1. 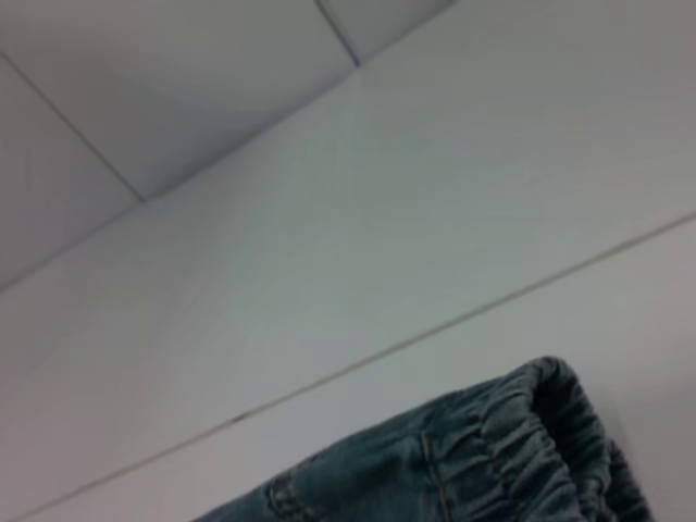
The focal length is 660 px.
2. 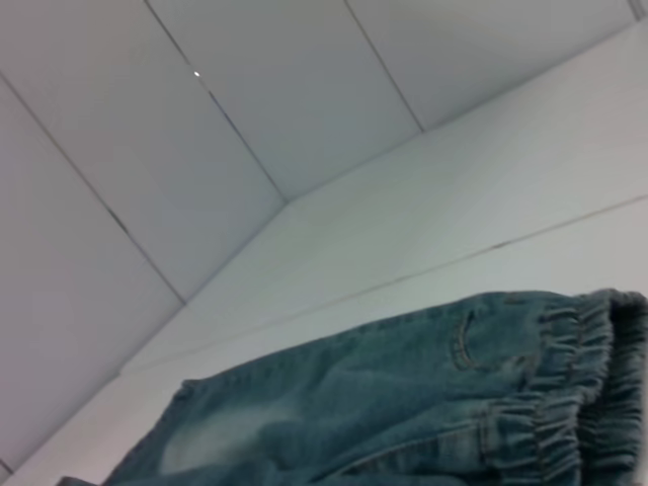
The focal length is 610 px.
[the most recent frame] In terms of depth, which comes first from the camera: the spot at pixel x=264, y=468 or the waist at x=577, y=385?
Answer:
Measured from the camera, the closer of the spot at pixel x=264, y=468 and the waist at x=577, y=385 is the waist at x=577, y=385.
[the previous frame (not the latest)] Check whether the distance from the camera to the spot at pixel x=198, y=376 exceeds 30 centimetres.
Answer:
Yes.
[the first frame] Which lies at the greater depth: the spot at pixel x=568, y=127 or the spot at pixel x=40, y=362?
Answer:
Depth comparison of the spot at pixel x=568, y=127 and the spot at pixel x=40, y=362: the farther is the spot at pixel x=40, y=362.
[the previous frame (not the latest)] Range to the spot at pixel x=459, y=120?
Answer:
The camera sees the spot at pixel x=459, y=120 at a depth of 57.3 centimetres.
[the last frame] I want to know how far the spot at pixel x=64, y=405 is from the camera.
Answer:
From the lens, the spot at pixel x=64, y=405 is about 95.6 centimetres away.
